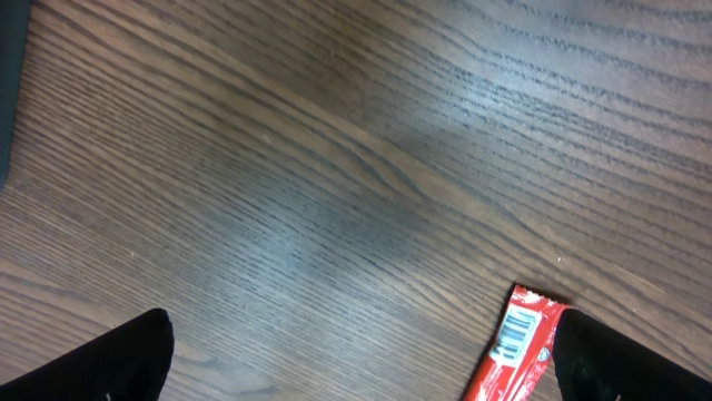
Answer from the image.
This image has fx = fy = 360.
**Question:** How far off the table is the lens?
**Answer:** approximately 159 mm

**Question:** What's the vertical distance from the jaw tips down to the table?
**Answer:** approximately 82 mm

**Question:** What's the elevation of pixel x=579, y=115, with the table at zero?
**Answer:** approximately 0 mm

